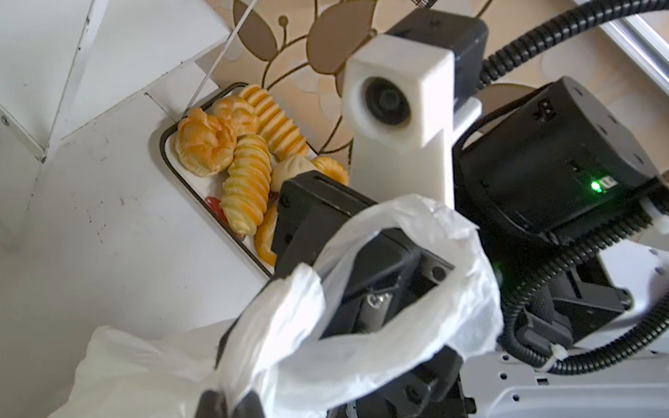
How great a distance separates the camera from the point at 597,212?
9.29 inches

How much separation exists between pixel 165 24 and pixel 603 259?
398mm

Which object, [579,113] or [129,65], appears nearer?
[579,113]

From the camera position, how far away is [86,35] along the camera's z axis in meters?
0.191

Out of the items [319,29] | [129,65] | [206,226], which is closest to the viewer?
[129,65]

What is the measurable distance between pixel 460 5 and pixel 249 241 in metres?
0.398

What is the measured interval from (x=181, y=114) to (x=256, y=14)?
212 millimetres

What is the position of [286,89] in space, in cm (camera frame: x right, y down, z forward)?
(-8.6, -19.4, 72.0)

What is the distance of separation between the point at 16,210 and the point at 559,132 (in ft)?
1.456

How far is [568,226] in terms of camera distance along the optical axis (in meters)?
0.241

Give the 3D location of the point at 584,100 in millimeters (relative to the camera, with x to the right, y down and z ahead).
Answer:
(115, -50, 234)

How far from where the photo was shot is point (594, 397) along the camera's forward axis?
42.8cm

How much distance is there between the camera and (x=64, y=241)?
0.388 metres

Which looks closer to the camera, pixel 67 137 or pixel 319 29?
pixel 67 137

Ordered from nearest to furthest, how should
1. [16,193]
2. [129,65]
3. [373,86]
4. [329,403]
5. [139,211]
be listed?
[329,403]
[373,86]
[129,65]
[16,193]
[139,211]

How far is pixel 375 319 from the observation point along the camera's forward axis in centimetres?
18.9

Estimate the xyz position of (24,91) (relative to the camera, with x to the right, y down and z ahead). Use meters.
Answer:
(-0.226, -0.080, 0.262)

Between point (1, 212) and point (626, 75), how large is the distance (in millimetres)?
714

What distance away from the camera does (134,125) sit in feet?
1.692

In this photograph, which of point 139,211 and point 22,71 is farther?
point 139,211

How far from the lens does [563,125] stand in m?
0.224

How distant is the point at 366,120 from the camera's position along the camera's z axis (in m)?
0.168

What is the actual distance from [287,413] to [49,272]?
1.193 feet
